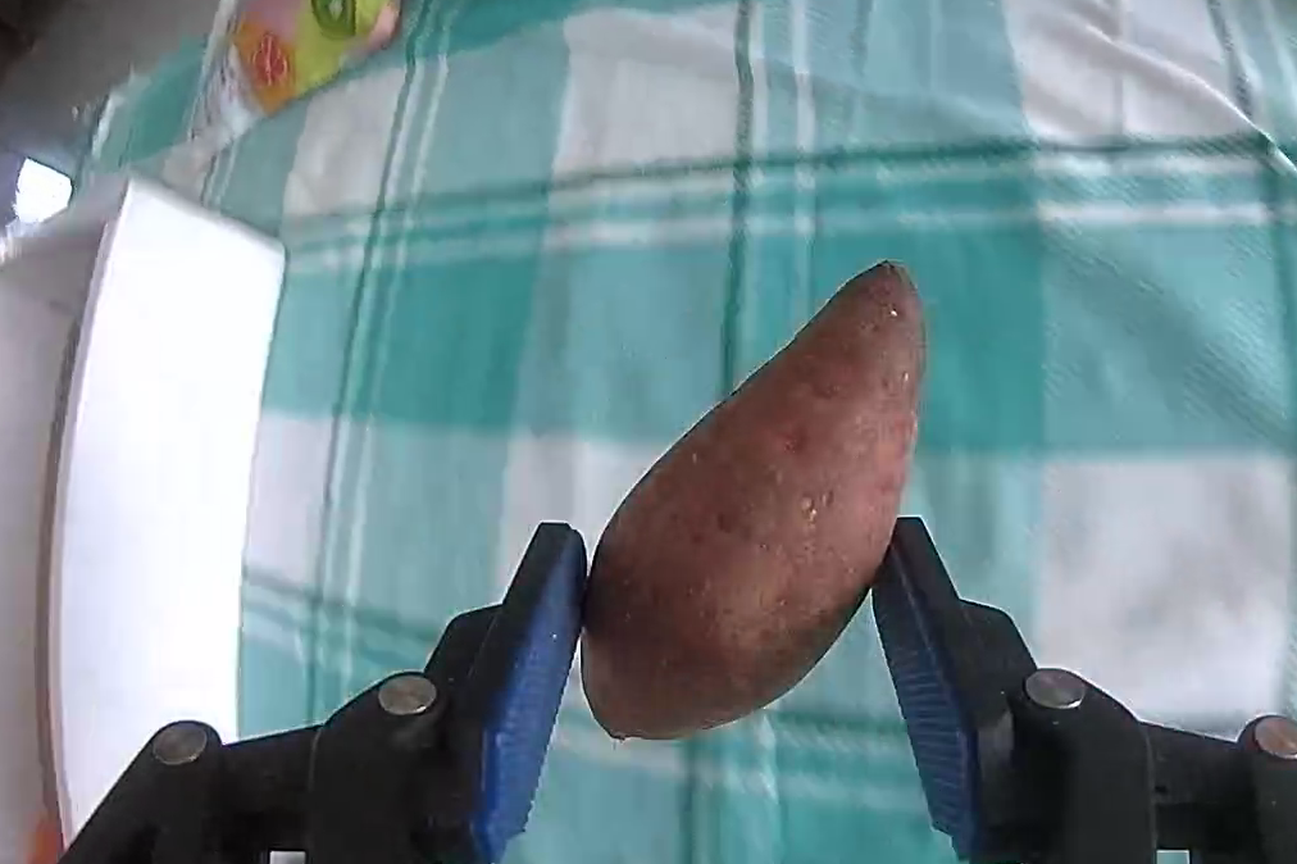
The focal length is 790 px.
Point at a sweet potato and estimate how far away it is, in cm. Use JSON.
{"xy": [737, 559], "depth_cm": 10.1}
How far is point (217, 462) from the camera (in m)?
0.324
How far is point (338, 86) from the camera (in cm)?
38.5
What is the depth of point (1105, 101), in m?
0.233
